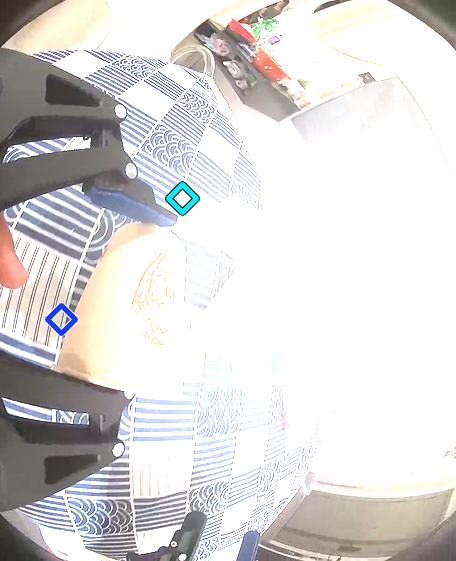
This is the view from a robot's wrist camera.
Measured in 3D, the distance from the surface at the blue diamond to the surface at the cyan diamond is 18.6 cm.
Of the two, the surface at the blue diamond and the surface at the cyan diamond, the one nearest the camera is the surface at the blue diamond.
